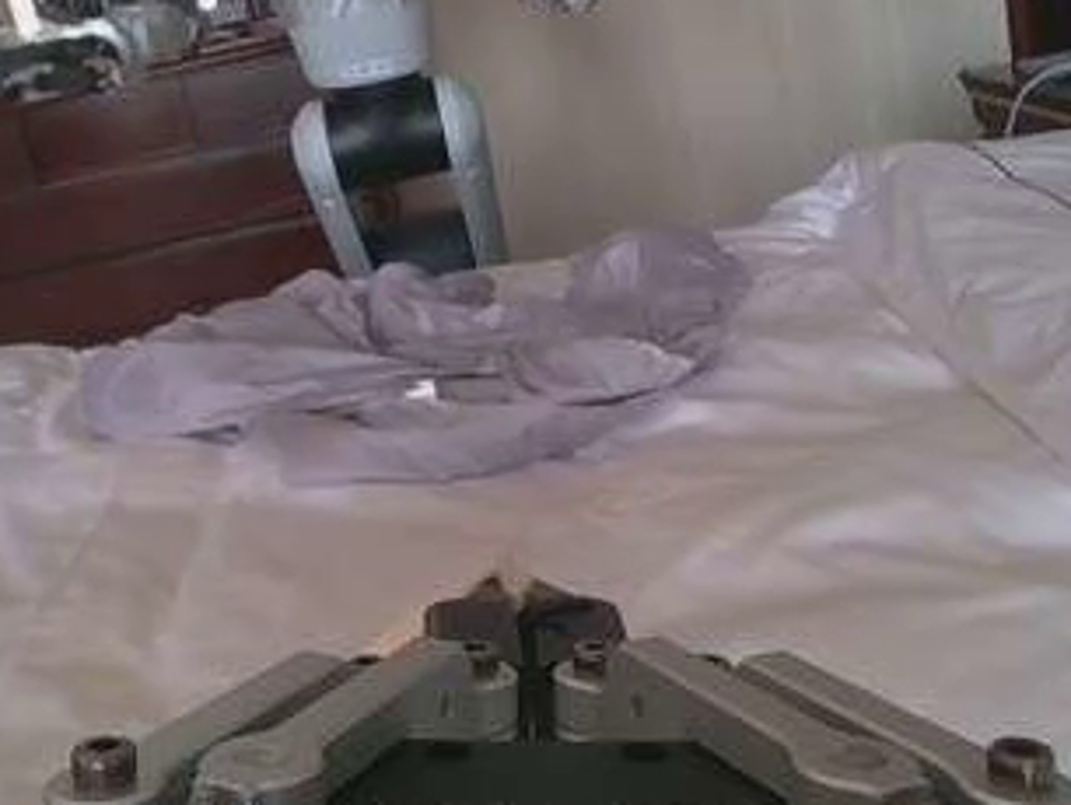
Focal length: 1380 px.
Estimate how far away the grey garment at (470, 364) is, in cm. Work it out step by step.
Physical size ≈ 56.9 cm
Endpoints: (89, 414), (721, 332)
Size in pixels = √((721 - 89)² + (414 - 332)²) = 637 px
Depth = focal length · physical size / size in pixels = 1380 · 56.9 / 637 = 123.3 cm
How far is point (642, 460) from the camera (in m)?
0.94
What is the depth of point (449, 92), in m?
1.97
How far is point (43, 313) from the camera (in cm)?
311.0
